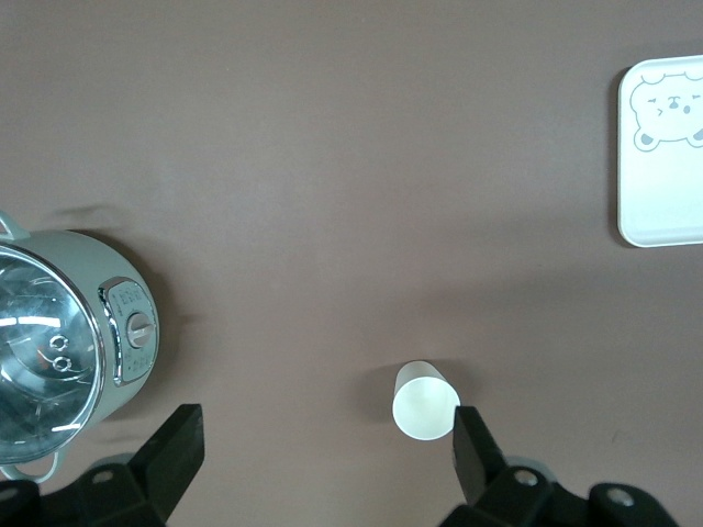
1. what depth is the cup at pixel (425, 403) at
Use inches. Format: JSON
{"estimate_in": 19.0}
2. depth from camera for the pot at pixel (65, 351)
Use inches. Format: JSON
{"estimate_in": 19.0}
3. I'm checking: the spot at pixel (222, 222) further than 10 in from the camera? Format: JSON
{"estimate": true}
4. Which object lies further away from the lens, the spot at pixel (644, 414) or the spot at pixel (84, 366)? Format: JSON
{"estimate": "spot at pixel (644, 414)"}
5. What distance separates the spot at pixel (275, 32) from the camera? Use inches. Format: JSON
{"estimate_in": 20.3}
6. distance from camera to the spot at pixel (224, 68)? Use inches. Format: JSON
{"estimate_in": 20.6}
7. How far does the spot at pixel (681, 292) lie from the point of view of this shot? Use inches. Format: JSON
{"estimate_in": 21.3}
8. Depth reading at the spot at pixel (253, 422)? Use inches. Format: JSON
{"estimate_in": 23.0}
